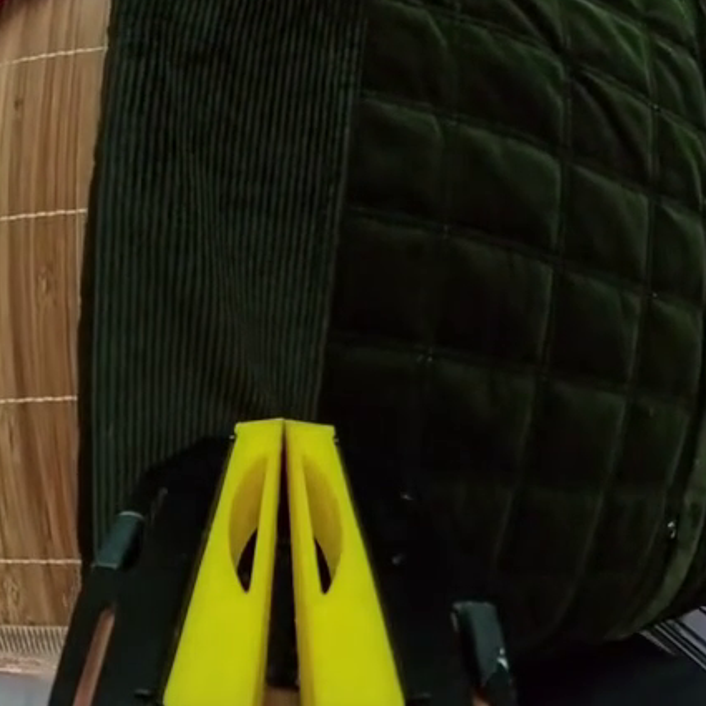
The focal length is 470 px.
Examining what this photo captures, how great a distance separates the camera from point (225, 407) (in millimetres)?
139

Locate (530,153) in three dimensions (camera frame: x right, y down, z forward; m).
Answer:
(0.066, -0.074, 0.162)

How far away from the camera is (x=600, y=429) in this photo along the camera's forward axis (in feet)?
0.584

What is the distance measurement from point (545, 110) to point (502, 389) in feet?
0.351

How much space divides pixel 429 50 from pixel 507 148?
4.4 cm

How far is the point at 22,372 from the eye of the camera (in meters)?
0.128

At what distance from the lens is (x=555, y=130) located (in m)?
0.164

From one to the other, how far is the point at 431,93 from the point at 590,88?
0.240 ft

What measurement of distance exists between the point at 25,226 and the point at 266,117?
0.084 m

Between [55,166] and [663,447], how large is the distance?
26.5 centimetres

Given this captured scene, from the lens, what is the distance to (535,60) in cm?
15.9

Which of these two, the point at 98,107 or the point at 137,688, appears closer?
the point at 137,688

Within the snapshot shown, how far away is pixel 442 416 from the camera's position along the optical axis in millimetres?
159

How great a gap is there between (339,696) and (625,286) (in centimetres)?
18.3

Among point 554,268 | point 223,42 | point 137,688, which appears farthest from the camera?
point 554,268

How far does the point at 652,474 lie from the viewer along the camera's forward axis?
0.616ft

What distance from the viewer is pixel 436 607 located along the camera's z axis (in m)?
0.072

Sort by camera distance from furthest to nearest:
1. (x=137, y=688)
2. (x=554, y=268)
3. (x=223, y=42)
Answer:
(x=554, y=268), (x=223, y=42), (x=137, y=688)

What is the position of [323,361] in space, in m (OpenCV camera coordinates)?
(-0.009, 0.002, 0.145)

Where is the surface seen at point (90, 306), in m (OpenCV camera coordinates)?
(-0.074, -0.016, 0.121)

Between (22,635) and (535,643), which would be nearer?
(22,635)

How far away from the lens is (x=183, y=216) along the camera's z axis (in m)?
0.125
